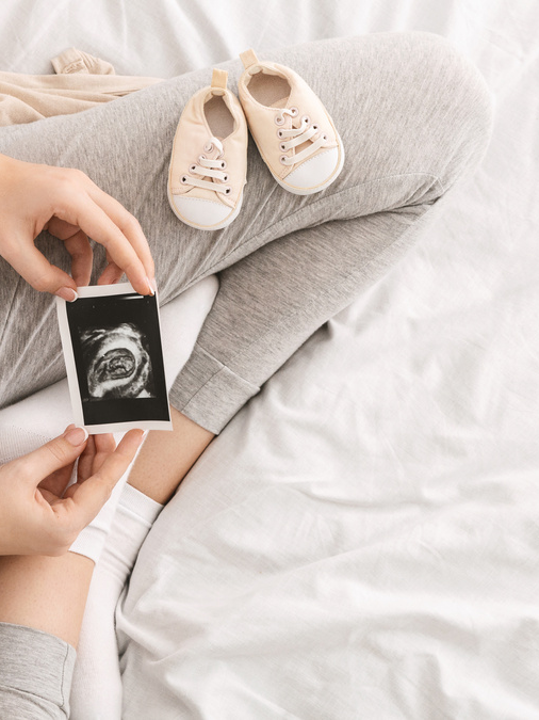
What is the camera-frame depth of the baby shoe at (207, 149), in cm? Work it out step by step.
Opposite edges: (223, 70), (201, 230)
Real size parallel to the image plane: about 16.9 cm
Size in the image = sqrt((223 - 201)^2 + (230 - 70)^2) = 162 px
Focal length: about 810 px
Depth = focal length * real size / size in the image = 810 * 16.9 / 162 = 84.5 cm
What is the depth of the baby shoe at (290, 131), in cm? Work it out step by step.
Opposite edges: (250, 50), (320, 191)
Real size parallel to the image plane: about 17.0 cm
Size in the image = sqrt((320 - 250)^2 + (191 - 50)^2) = 157 px
Depth = focal length * real size / size in the image = 810 * 17.0 / 157 = 87.7 cm
